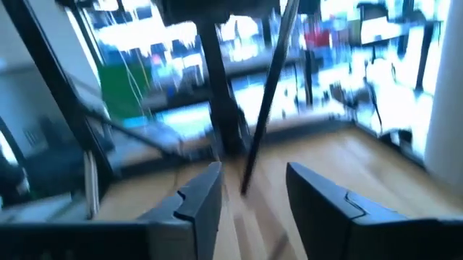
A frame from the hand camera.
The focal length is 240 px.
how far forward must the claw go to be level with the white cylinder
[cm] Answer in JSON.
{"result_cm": 11.0}

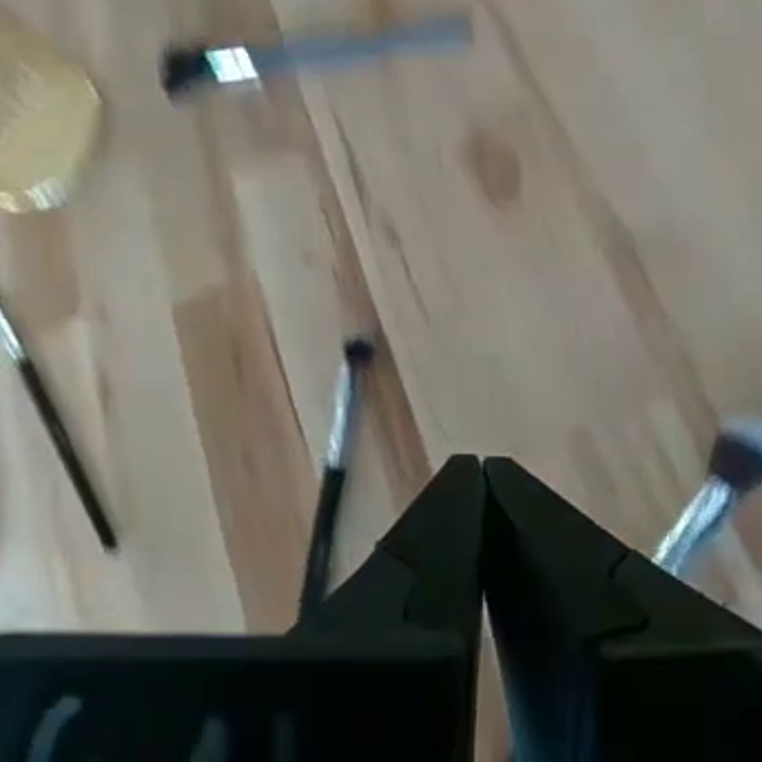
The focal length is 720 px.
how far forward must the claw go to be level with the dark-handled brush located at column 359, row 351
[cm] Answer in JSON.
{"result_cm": 17.1}

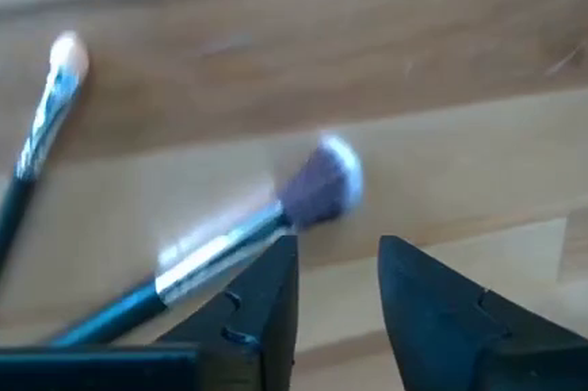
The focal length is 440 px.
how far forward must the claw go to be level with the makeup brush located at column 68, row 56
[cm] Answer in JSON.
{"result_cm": 2.1}

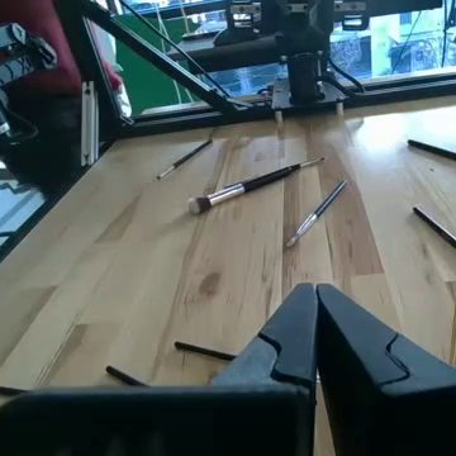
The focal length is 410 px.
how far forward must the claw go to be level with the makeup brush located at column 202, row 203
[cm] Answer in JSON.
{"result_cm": 36.4}

